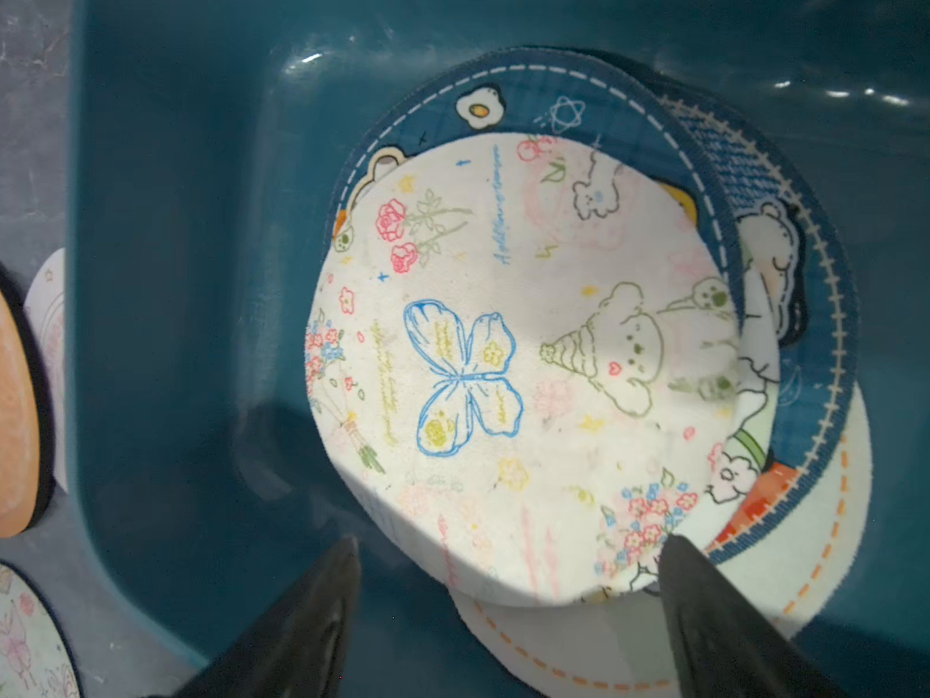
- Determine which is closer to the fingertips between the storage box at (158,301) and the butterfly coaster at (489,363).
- The nearer one: the butterfly coaster.
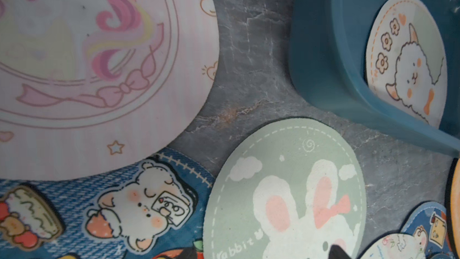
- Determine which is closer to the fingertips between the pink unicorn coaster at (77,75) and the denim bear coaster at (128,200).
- The nearer one: the denim bear coaster.
